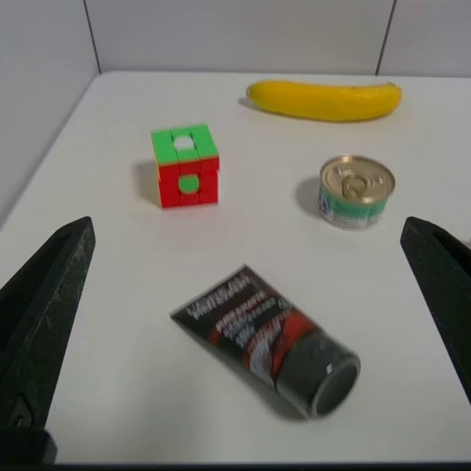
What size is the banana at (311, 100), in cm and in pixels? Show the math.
Physical size ≈ 17.5 cm
Opposite edges: (250, 99), (399, 103)
Apparent size = √((399 − 250)² + (103 − 99)²) = 149 px
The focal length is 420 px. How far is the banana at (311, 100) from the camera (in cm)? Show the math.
Distance = focal length × physical size / apparent size = 420 × 17.5 / 149 = 49.3 cm
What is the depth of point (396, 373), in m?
0.287
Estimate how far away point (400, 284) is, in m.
0.339
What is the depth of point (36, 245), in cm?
38.5
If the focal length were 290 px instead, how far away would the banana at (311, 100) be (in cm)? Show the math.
Distance = focal length × physical size / apparent size = 290 × 17.5 / 149 = 34.1 cm
